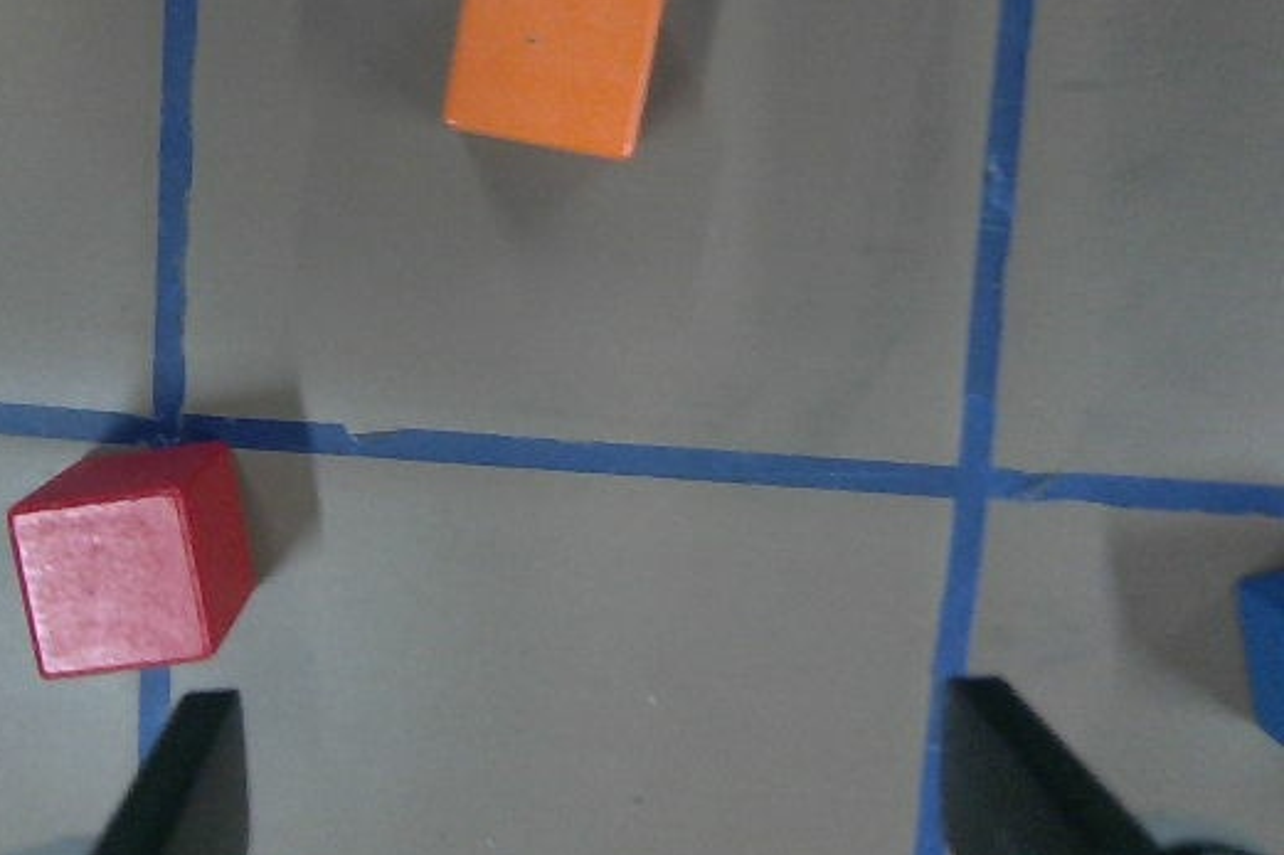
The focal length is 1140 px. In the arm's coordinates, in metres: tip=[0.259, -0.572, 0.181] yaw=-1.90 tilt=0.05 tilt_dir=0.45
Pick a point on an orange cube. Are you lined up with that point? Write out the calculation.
Orange cube: pixel (558, 30)
Spot straight below the gripper: (564, 451)
Offset right in the picture: about -0.001 m
Offset up in the picture: about 0.117 m
Picture right, in the arm's axes = (cos(yaw), sin(yaw)) = (cos(-1.90), sin(-1.90)) = (-0.323, -0.946)
Picture up, in the arm's axes = (-sin(yaw), cos(yaw)) = (0.946, -0.323)
Move = offset right * picture right + offset up * picture up = -0.001 * (-0.323, -0.946) + 0.117 * (0.946, -0.323) = (0.111, -0.037) m
Goal = tip + move = (0.259, -0.572) + (0.111, -0.037) = (0.370, -0.609) m
Length of the move = sqrt(0.111^2 + (-0.037)^2) = 0.117 m
Lined up (within 0.02 m)? 0.117 >= 0.02, so no
